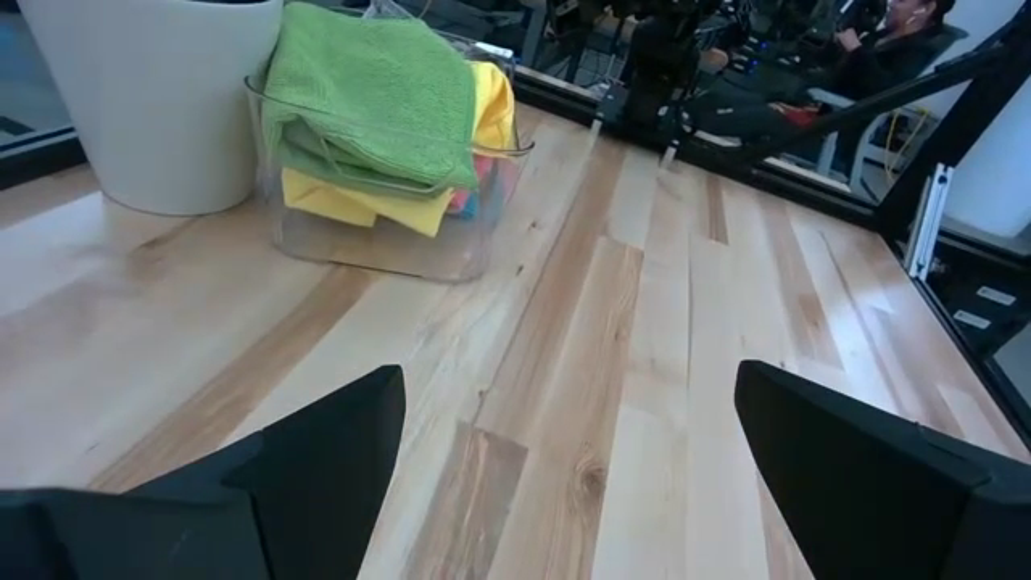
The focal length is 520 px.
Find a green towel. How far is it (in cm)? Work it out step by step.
Pixel: (371, 86)
Edge pixels: (265, 85), (473, 115)
Size in pixels = sqrt((473 - 265)^2 + (115 - 85)^2) = 210 px
Actual size: about 13.1 cm
Depth = focal length * actual size / size in pixels = 520 * 13.1 / 210 = 32.4 cm
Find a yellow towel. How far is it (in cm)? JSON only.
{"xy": [327, 200], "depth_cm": 33.2}
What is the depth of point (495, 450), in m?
0.268
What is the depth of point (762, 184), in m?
0.715
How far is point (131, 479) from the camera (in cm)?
20.9
